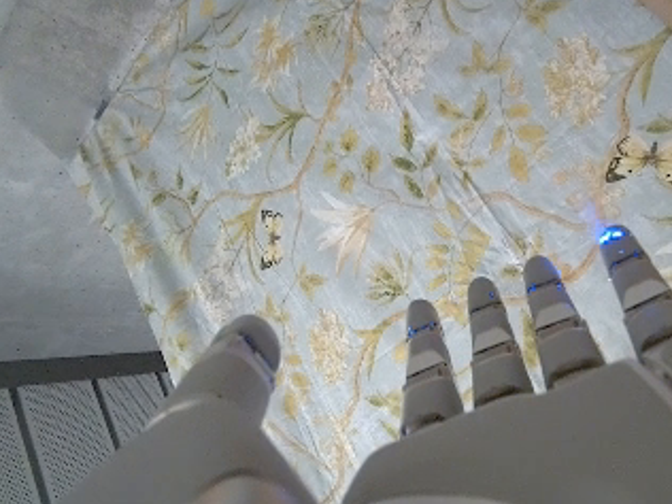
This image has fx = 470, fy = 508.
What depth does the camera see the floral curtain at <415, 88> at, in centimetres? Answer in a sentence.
The z-distance from the camera to the floral curtain at <415, 88> is 61.5 cm.
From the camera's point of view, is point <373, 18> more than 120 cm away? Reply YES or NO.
NO
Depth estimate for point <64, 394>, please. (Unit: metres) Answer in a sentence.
The estimated depth of point <64, 394> from the camera is 1.578 m.
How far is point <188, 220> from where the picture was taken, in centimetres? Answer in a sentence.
Looking through the camera, point <188, 220> is about 88.1 cm away.
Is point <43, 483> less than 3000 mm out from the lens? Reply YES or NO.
YES
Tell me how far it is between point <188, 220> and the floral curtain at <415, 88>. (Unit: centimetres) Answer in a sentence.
Measured in 3D, the distance from point <188, 220> to the floral curtain at <415, 88> is 45.6 cm.
